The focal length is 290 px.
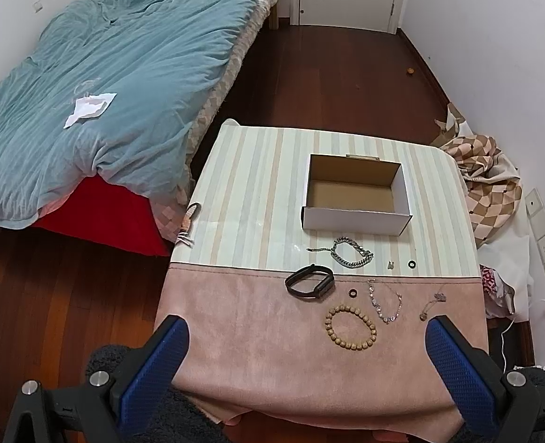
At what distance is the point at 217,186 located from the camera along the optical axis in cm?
57.5

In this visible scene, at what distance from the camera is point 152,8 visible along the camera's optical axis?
1215 millimetres

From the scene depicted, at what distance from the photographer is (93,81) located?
683mm

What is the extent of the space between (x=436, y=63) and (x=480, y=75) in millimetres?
558

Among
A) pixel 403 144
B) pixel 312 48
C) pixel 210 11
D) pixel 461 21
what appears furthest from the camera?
pixel 312 48

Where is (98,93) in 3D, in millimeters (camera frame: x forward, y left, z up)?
(615, 474, 341)

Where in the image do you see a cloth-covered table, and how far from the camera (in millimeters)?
(256, 337), 415 millimeters

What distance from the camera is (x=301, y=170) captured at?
1.915 feet

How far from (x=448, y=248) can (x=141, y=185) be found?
2.006 feet

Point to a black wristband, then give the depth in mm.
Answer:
(308,283), 456 mm

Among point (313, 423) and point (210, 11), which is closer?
point (313, 423)

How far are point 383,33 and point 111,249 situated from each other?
259.6 centimetres

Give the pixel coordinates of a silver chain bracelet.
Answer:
[350,253]

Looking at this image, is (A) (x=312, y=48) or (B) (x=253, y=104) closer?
(B) (x=253, y=104)

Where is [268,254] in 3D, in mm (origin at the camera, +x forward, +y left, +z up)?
(489, 7, -55)

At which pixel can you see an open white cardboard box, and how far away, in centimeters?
(355,195), 54.1 centimeters

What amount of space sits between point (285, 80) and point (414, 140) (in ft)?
2.72

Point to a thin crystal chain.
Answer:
(383, 307)

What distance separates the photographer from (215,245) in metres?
0.50

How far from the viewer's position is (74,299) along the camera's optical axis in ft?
2.99

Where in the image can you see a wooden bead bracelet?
[350,329]

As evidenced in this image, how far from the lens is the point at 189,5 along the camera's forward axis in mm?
1001

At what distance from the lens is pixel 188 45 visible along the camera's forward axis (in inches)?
27.69
